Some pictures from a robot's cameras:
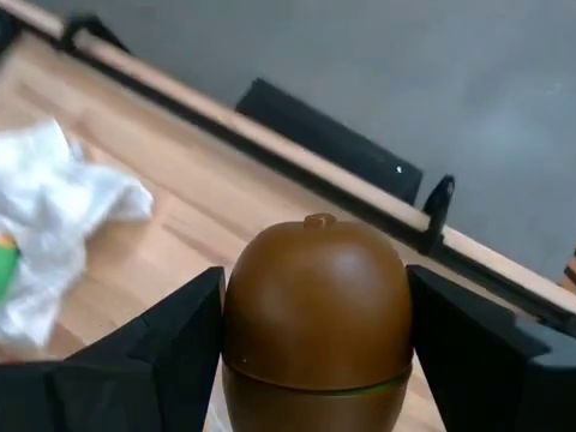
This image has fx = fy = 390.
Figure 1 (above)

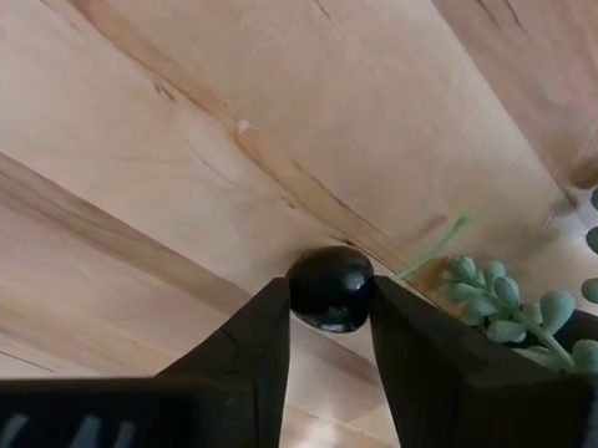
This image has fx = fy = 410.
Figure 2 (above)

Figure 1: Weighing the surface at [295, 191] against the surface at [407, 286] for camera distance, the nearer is the surface at [407, 286].
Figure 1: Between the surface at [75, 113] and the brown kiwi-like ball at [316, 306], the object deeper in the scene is the surface at [75, 113].
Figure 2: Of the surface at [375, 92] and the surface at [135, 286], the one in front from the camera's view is the surface at [375, 92].
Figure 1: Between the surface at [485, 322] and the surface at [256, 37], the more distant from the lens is the surface at [256, 37].
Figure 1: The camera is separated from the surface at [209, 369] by 3 inches.
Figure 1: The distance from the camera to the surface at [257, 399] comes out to 3 inches.
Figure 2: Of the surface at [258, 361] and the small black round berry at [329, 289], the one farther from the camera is the small black round berry at [329, 289].
